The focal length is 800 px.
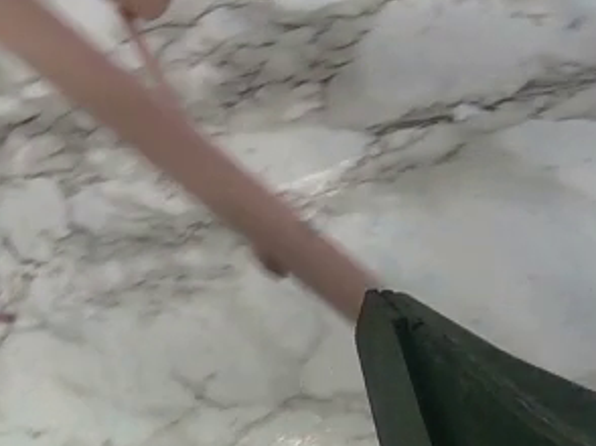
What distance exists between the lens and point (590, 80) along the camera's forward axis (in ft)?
0.925

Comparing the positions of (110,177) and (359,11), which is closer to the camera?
(359,11)

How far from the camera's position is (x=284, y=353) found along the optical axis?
12.33 inches

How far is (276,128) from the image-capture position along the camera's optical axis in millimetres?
320

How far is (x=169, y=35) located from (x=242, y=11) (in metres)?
0.035

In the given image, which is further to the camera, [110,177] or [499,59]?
[110,177]

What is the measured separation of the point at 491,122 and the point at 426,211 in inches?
1.51

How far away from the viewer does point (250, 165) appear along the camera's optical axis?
323mm

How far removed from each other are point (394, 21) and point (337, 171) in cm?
6.0

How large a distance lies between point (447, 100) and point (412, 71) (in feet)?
0.056

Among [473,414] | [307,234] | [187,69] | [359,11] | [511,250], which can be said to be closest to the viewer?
[473,414]

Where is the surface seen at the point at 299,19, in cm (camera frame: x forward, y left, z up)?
(32.0, 0.0, 8.1)

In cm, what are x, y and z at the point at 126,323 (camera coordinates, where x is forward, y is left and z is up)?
(33.9, 7.4, -4.4)

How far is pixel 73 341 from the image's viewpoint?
348mm

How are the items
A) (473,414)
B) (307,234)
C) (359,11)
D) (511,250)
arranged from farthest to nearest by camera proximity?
1. (359,11)
2. (511,250)
3. (307,234)
4. (473,414)

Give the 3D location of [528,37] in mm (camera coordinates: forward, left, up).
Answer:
(290, -79, 65)

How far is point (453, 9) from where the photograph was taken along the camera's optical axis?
0.299 meters

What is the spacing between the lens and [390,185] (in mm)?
303

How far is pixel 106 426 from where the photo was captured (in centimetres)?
33.9

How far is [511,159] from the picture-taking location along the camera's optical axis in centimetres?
28.9

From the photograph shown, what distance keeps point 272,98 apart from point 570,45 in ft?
0.358

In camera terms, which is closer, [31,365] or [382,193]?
[382,193]
